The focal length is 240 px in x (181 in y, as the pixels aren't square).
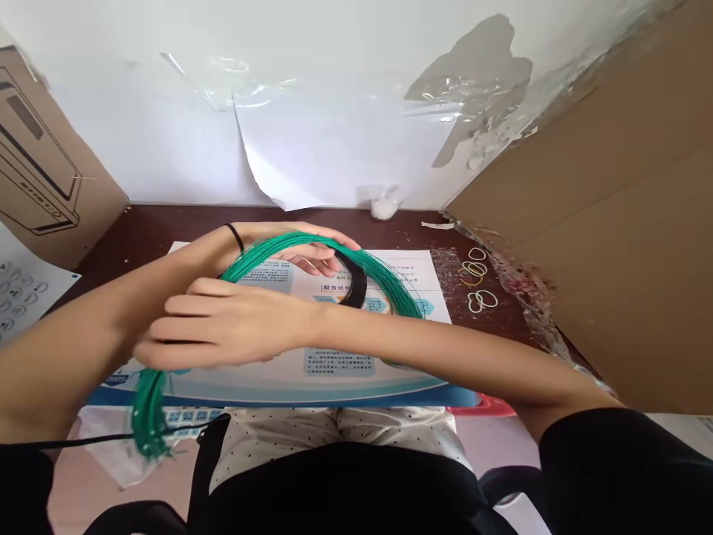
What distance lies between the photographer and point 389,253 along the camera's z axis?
0.404 metres

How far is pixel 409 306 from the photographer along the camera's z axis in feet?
1.128

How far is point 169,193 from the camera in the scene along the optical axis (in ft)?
1.261

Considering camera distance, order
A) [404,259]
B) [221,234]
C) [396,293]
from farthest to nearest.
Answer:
[404,259] > [396,293] > [221,234]

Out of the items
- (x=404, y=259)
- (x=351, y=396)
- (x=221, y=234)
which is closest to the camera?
(x=221, y=234)

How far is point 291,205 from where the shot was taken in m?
0.396

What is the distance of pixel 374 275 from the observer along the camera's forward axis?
34.8 centimetres

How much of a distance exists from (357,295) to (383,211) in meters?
0.227

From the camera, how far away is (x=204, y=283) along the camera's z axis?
165 millimetres

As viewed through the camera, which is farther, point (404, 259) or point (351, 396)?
point (404, 259)

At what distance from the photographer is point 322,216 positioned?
18.20 inches

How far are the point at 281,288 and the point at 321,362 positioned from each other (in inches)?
5.51

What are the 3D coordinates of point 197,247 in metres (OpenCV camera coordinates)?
(-0.153, -0.026, 0.214)

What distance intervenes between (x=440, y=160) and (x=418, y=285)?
0.882 feet

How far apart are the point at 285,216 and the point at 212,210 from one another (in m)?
0.141

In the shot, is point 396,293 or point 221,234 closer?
point 221,234

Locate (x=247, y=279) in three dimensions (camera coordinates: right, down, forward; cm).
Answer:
(-16.2, 2.4, 33.7)

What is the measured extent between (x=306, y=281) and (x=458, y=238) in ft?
0.982

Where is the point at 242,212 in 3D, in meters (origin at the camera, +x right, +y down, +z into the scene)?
(-0.226, -0.146, 0.449)

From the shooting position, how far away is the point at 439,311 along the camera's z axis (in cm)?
35.0

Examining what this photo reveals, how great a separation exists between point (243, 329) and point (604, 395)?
0.270 m

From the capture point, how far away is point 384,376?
0.275 m
